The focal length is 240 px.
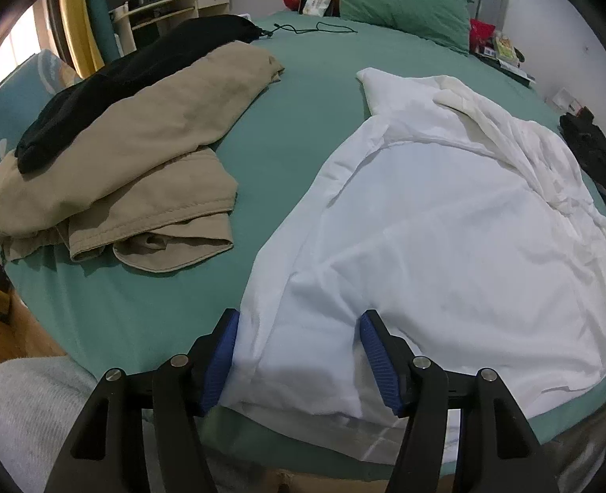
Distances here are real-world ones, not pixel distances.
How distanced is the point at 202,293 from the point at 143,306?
1.59 inches

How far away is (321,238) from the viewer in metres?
0.138

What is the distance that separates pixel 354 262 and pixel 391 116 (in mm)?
157

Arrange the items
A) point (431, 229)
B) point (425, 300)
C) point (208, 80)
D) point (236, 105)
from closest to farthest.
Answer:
point (425, 300) → point (431, 229) → point (208, 80) → point (236, 105)

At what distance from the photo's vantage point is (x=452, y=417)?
86 mm

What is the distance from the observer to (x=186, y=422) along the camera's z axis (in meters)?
0.046

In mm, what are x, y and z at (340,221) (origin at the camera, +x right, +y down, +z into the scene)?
(22, -15, 146)

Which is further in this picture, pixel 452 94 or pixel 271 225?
pixel 452 94

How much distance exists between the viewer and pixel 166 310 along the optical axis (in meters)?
0.118

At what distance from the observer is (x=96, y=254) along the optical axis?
0.123 m

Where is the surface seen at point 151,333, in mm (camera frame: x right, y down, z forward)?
(-85, 48, 111)

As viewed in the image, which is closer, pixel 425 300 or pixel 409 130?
pixel 425 300

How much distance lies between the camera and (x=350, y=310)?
12.0 cm

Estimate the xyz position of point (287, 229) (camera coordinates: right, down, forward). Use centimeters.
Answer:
(-0.9, -0.9, 13.4)

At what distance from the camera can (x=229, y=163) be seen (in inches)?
7.04

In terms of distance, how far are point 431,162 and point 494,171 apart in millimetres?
86

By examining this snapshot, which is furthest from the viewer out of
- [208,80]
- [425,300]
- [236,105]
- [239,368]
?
[236,105]

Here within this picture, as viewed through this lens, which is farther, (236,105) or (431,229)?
(236,105)

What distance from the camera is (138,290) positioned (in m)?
0.122

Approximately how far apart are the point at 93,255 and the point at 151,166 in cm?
7.7

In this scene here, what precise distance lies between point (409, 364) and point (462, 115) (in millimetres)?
294

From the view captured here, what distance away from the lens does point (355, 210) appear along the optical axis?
0.150 m

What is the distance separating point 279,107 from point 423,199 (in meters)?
0.172
